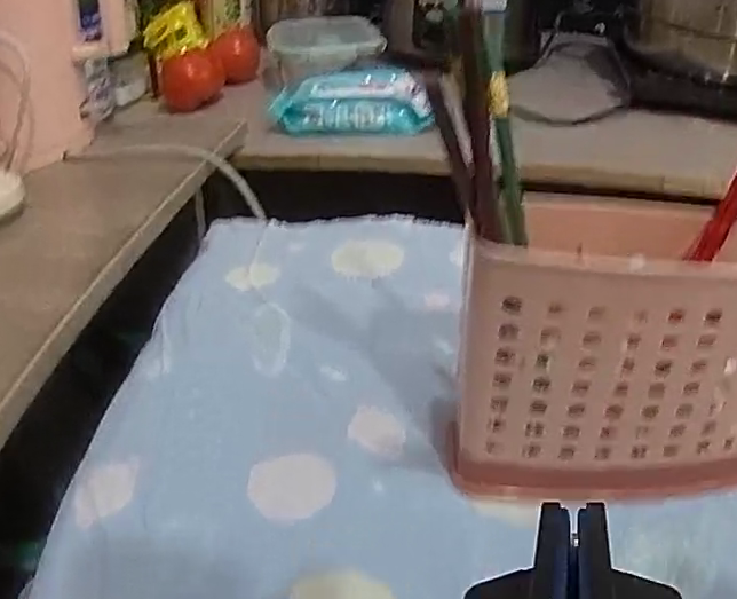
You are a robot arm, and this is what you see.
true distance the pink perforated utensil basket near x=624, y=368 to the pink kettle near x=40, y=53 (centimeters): 62
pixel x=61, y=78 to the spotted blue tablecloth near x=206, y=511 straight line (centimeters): 51
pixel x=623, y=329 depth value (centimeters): 30
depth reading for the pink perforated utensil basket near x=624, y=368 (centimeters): 32
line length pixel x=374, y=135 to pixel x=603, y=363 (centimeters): 51
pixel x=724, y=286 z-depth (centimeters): 29
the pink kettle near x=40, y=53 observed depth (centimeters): 63
